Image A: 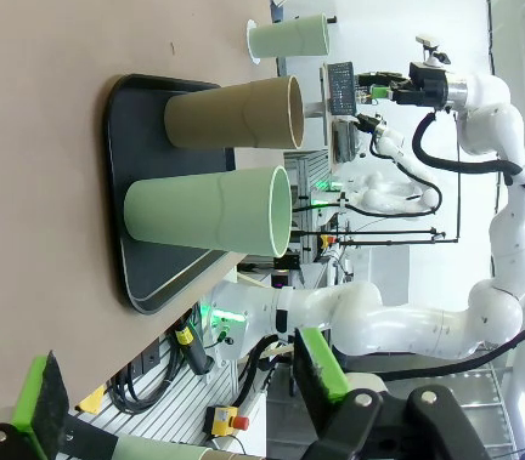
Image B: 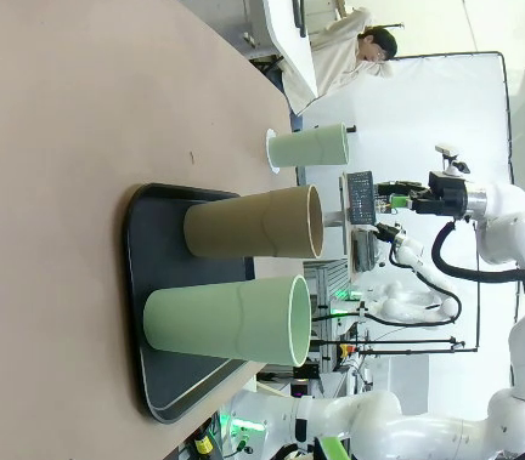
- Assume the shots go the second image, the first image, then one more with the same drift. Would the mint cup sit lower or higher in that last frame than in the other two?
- Higher.
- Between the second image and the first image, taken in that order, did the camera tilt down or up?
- Down.
